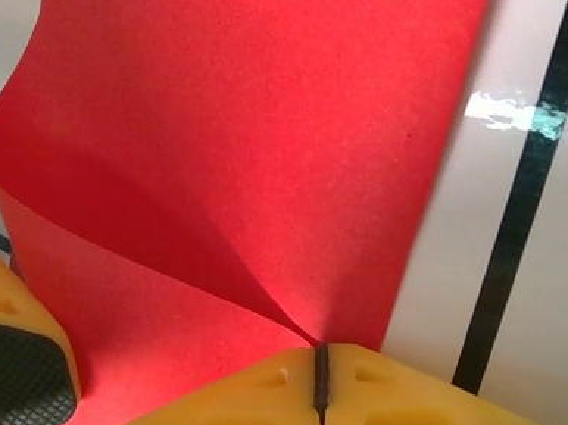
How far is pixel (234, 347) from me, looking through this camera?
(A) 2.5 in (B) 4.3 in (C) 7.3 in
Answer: B
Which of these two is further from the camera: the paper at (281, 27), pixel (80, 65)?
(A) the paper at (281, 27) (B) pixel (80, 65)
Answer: B
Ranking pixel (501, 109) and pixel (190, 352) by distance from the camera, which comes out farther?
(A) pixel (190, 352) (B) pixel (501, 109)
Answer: A
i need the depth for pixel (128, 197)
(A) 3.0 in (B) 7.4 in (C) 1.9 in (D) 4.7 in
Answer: D
